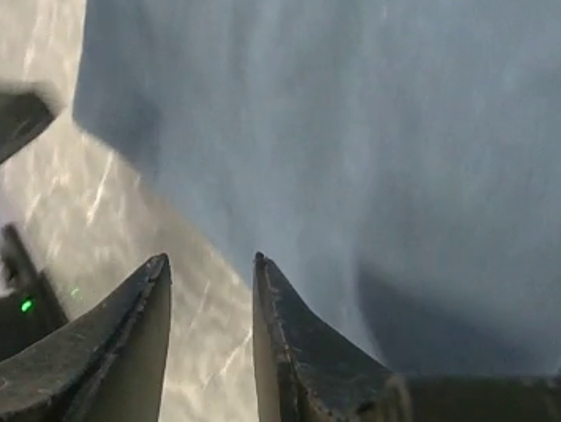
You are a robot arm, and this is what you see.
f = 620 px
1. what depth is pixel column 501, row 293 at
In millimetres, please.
152 mm
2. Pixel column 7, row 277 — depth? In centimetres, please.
55.5 cm
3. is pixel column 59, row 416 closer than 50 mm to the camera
no
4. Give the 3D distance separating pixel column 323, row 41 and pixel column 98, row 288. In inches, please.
10.8 in
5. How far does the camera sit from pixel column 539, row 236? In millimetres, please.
143 mm
